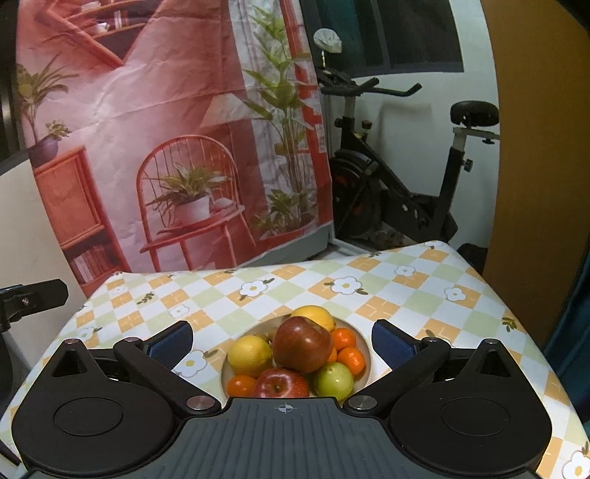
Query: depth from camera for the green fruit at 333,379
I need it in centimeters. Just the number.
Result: 27.2
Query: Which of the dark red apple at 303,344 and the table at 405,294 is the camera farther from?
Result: table
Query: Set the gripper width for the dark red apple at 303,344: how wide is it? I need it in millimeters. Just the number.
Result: 64
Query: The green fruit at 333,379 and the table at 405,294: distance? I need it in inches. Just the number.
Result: 9.2
